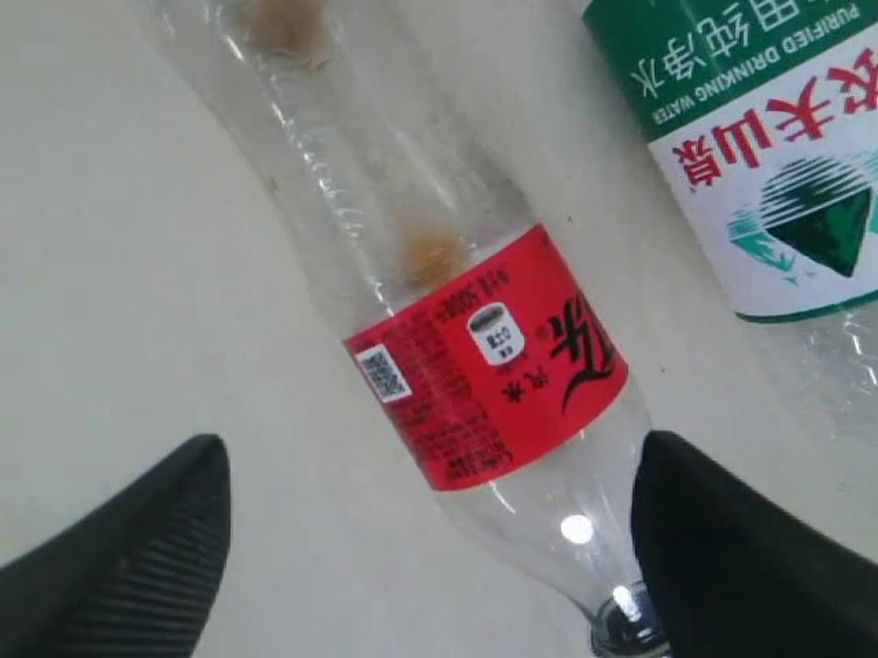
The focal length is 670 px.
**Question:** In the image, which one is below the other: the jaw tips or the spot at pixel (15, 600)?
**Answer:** In the image, the spot at pixel (15, 600) is below the jaw tips.

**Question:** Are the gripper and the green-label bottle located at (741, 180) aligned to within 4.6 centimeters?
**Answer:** no

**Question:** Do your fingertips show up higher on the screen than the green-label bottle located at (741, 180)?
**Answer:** No.

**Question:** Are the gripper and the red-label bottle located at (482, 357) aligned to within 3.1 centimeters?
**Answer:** yes

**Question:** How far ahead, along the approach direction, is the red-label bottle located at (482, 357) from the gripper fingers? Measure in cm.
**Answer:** Close to 4.0 centimeters.

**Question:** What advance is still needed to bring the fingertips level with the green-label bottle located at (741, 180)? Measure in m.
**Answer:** Approx. 0.056 meters.

